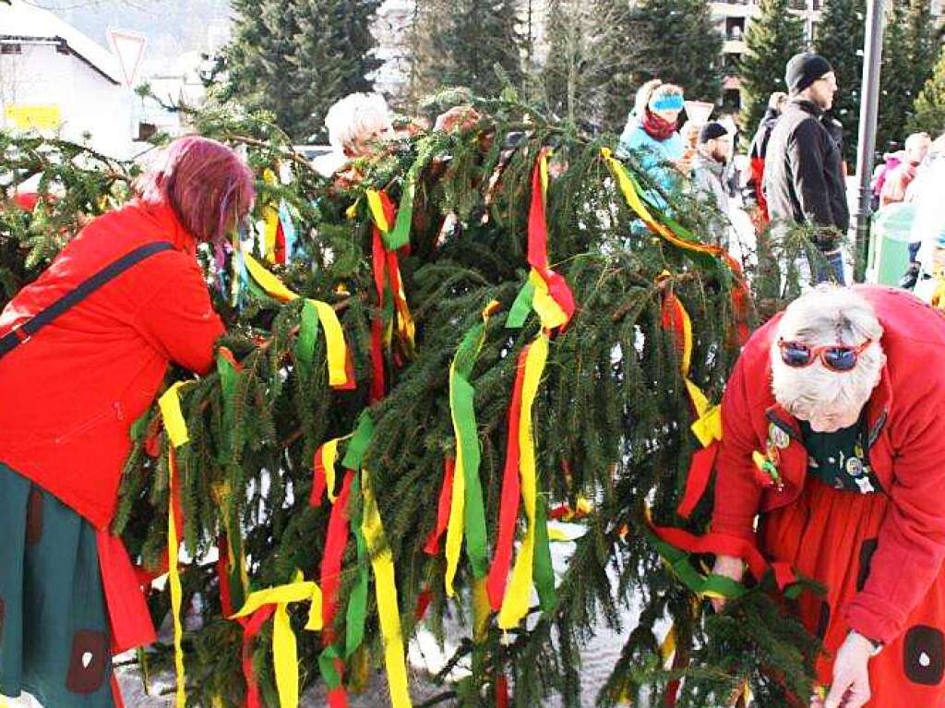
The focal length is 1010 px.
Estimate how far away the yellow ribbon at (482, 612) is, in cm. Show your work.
Edge pixels: (480, 578), (482, 639)
True size ~ 16.0 cm
Size in pixels = sqrt((482 - 480)**2 + (639 - 578)**2) = 61 px
Depth = focal length * true size / size in pixels = 1010 * 16.0 / 61 = 264.9 cm
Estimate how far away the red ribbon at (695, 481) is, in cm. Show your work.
Edge pixels: (708, 446), (686, 518)
True size ~ 18.0 cm
Size in pixels = sqrt((708 - 686)**2 + (518 - 446)**2) = 75 px
Depth = focal length * true size / size in pixels = 1010 * 18.0 / 75 = 242.4 cm
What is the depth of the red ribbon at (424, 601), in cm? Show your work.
Edge pixels: (430, 587), (414, 620)
True size ~ 9.2 cm
Size in pixels = sqrt((430 - 414)**2 + (620 - 587)**2) = 37 px
Depth = focal length * true size / size in pixels = 1010 * 9.2 / 37 = 251.1 cm
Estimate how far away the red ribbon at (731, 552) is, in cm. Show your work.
Edge pixels: (654, 527), (792, 575)
True size ~ 33.9 cm
Size in pixels = sqrt((792 - 654)**2 + (575 - 527)**2) = 146 px
Depth = focal length * true size / size in pixels = 1010 * 33.9 / 146 = 234.5 cm
